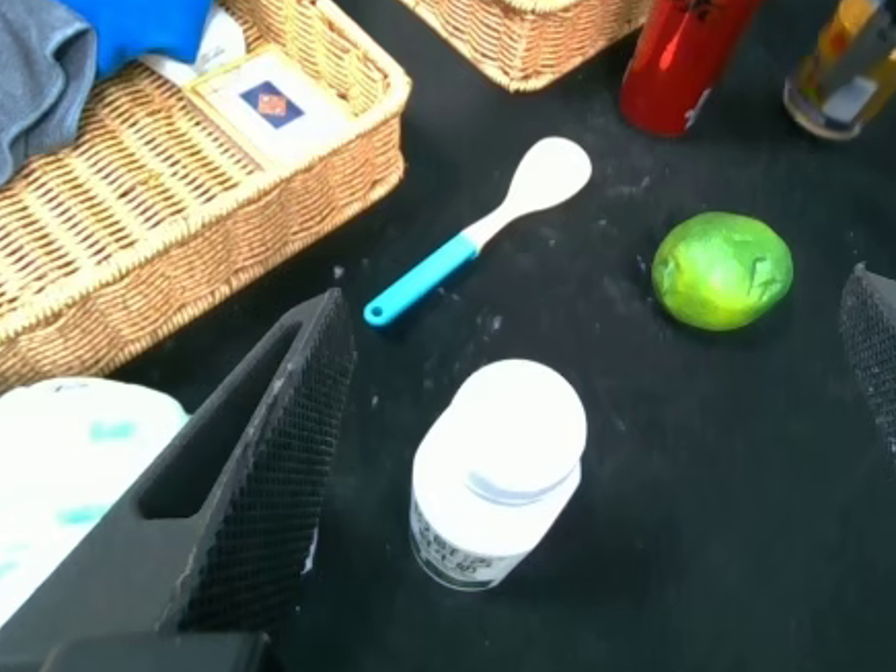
[request] Set the gripper width for the lime: how wide is it (centimeters)?
[reply] It measures about 8 cm.
